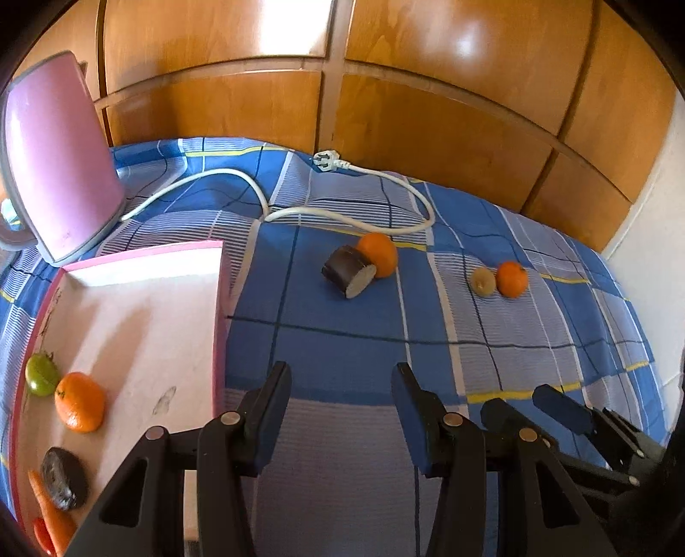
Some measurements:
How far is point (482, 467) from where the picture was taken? 2.1 in.
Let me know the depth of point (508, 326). 8.4 in.
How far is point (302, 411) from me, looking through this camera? 5.8 in.
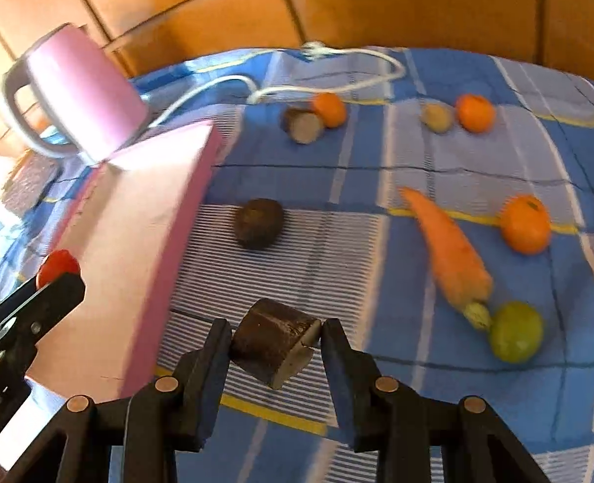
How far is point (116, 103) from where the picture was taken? 14.1 in.
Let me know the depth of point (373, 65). 13.1 in.
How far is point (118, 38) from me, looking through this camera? 16.9 in.
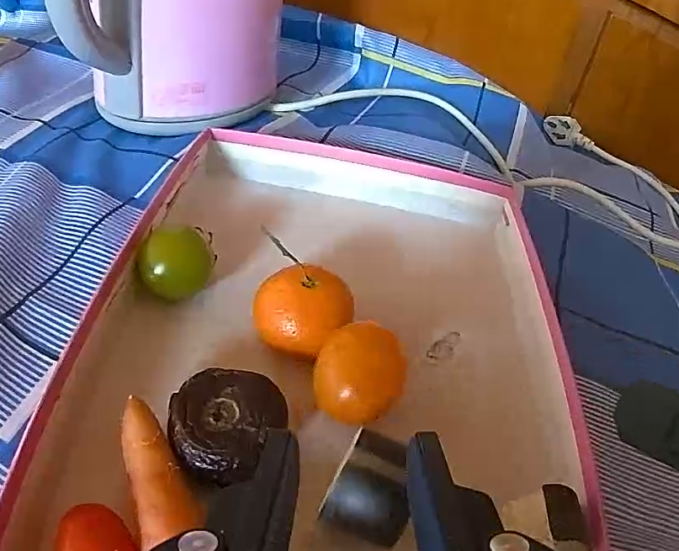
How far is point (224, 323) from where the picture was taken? 8.5 in.
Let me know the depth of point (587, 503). 5.9 in.
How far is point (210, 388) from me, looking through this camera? 6.6 in.
